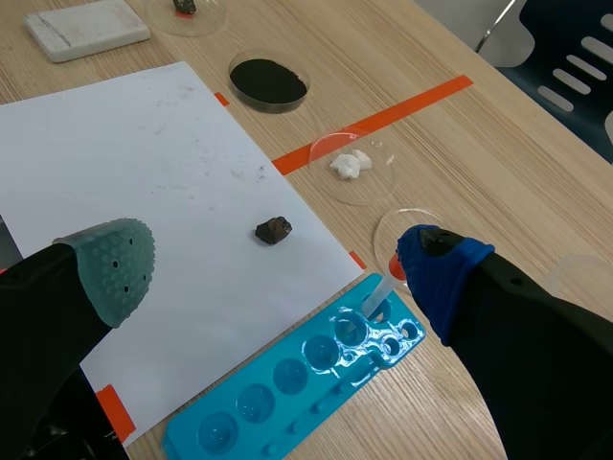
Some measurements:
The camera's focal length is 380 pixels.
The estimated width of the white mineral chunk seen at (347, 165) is 2.8 cm.
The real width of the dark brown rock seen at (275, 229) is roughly 1.9 cm.
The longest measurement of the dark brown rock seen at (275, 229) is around 2.8 cm.
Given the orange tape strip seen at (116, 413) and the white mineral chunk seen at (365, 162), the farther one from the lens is the white mineral chunk.
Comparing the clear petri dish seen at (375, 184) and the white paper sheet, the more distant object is the clear petri dish.
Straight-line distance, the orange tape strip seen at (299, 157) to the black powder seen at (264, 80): 10.6 cm.
